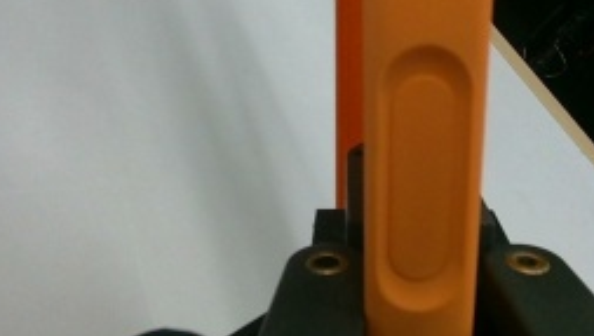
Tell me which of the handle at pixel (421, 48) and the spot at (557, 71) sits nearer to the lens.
handle at pixel (421, 48)

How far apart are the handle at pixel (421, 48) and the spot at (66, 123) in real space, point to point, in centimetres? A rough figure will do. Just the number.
18

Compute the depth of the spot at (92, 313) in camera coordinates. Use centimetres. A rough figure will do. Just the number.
16

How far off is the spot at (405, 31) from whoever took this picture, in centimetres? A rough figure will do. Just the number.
5

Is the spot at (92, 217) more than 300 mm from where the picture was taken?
No

